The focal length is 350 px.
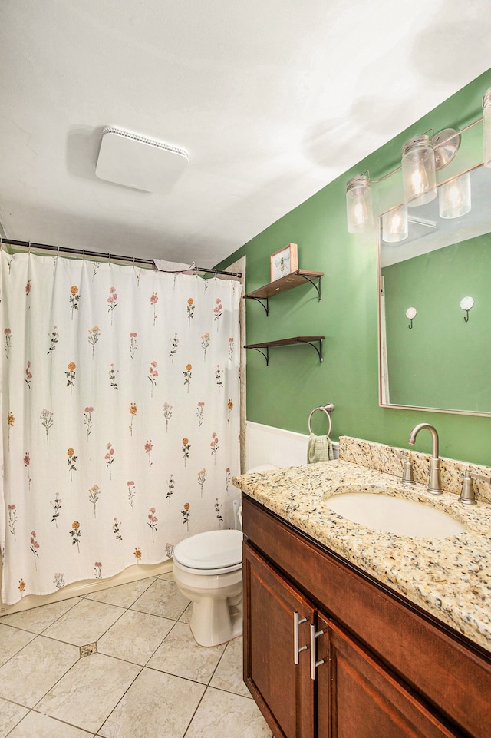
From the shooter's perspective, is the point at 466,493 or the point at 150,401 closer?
the point at 466,493

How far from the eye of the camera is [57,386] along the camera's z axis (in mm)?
2080

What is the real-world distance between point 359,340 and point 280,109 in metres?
0.95

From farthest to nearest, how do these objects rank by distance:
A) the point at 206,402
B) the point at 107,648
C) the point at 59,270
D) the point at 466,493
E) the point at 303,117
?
the point at 206,402 > the point at 59,270 > the point at 107,648 > the point at 303,117 > the point at 466,493

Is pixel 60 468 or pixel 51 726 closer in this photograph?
pixel 51 726

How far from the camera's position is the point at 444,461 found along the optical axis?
1173 millimetres

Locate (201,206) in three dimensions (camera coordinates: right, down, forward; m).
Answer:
(-0.25, -0.92, 2.00)

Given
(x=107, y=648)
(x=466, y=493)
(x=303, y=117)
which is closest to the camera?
(x=466, y=493)

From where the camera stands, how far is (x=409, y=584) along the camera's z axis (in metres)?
0.66

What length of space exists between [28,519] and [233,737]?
1490 millimetres

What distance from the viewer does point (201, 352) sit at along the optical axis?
2.48 metres

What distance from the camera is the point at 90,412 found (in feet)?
7.09

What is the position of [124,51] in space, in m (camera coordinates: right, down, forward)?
(-0.36, -0.94, 1.04)

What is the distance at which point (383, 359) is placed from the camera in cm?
145

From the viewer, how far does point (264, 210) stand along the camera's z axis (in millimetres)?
2053

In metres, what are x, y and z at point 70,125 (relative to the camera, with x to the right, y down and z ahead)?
(-0.66, -0.92, 1.33)

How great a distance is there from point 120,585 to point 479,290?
8.23 feet

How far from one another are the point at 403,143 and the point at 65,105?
1.26 meters

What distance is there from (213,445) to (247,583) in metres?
1.27

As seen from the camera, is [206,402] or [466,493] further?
[206,402]

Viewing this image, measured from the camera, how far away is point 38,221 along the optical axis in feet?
7.16

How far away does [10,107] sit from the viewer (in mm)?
1240

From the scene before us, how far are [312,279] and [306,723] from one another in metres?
1.71
